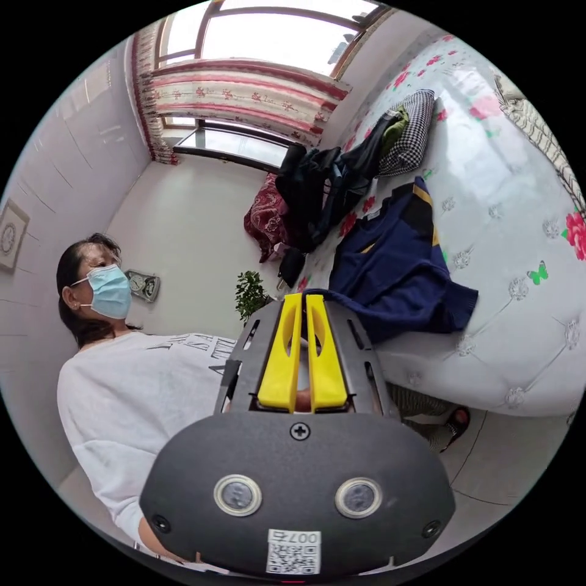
Depth estimate for pixel (260, 264), please. In metres, please.
About 2.51 meters
Depth estimate for pixel (348, 265), please. In metres, please.
About 0.82 meters
Depth estimate for pixel (337, 154), please. In metres, please.
About 0.80 meters
Depth estimate for pixel (243, 173), please. In metres, please.
About 2.44 meters
Depth estimate for pixel (200, 308), please. In metres, please.
About 2.22 meters
Depth estimate for pixel (228, 290), please. In metres, please.
About 2.35 meters
What's the spatial distance between pixel (243, 173) and pixel (387, 287) in metres?
About 3.11 meters
Where along the depth axis is pixel (387, 287), counting from the camera in metres?
About 0.49 meters
